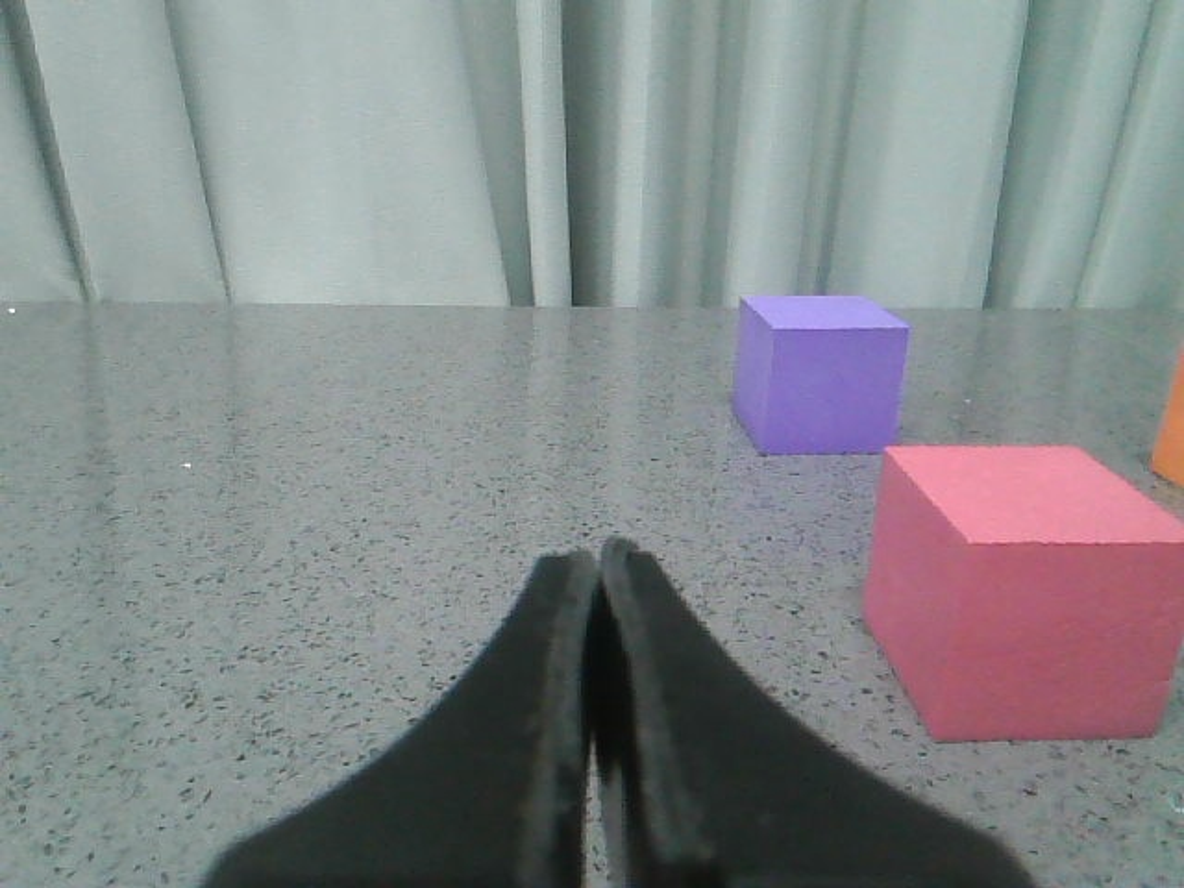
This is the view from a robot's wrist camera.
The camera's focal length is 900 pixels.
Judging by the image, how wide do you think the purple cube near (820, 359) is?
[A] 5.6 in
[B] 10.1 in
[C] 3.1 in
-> [C]
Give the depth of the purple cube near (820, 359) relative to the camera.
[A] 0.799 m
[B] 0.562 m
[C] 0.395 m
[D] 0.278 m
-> [C]
